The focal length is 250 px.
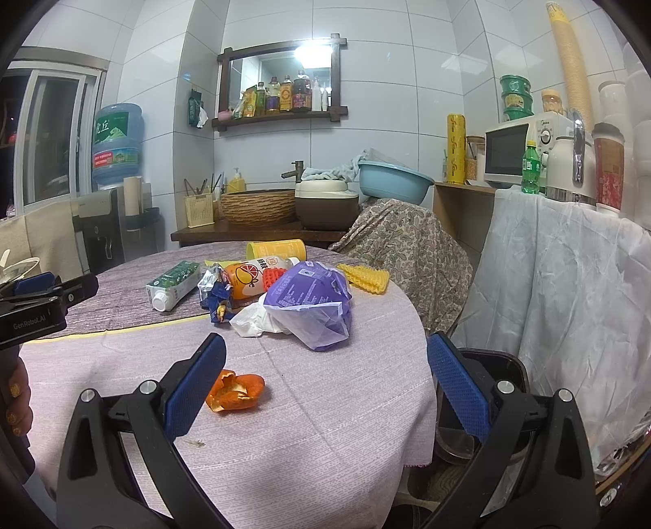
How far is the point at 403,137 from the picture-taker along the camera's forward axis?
1198mm

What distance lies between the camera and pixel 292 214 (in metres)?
1.063

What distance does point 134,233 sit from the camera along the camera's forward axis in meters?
0.860

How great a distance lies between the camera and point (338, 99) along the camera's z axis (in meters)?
1.134

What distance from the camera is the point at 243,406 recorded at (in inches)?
7.46

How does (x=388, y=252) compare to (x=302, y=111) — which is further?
(x=302, y=111)

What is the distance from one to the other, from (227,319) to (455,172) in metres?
1.162

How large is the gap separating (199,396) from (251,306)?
250mm

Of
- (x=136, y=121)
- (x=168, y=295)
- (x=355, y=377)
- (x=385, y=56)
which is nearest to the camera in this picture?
(x=355, y=377)

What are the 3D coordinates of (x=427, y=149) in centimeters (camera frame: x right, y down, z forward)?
(55.6, -62.6, 120.6)

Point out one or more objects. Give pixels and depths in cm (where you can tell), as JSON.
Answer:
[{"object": "purple bag", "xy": [313, 301]}, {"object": "round table", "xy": [326, 440], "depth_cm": 17.6}, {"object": "white tissue", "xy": [252, 322], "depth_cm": 31.7}, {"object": "orange-printed bottle", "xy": [248, 277], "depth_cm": 39.2}, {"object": "orange peel", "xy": [236, 392], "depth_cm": 19.5}, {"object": "yellow cup", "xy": [277, 249], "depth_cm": 48.5}]

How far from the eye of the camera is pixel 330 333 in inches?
10.94

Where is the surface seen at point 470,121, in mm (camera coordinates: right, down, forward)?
(791, -773, 1047)

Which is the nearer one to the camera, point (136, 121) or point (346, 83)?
point (136, 121)

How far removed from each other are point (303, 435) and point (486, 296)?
26.98 inches

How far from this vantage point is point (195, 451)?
0.480 feet

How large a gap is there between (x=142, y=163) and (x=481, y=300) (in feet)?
5.107

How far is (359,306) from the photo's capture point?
1.308 ft
